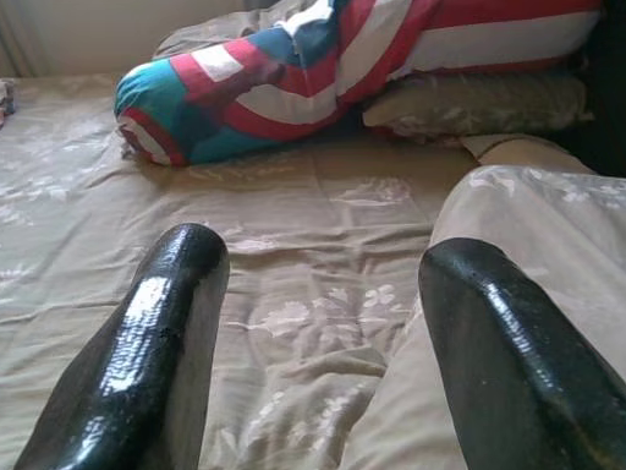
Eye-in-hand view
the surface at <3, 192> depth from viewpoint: 0.841 metres
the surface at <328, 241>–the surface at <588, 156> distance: 0.540 metres
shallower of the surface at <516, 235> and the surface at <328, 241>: the surface at <516, 235>
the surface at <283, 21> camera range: 0.986 metres
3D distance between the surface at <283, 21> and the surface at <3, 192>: 0.621 metres
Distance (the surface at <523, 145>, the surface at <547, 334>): 0.862 metres
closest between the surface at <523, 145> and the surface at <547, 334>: the surface at <547, 334>
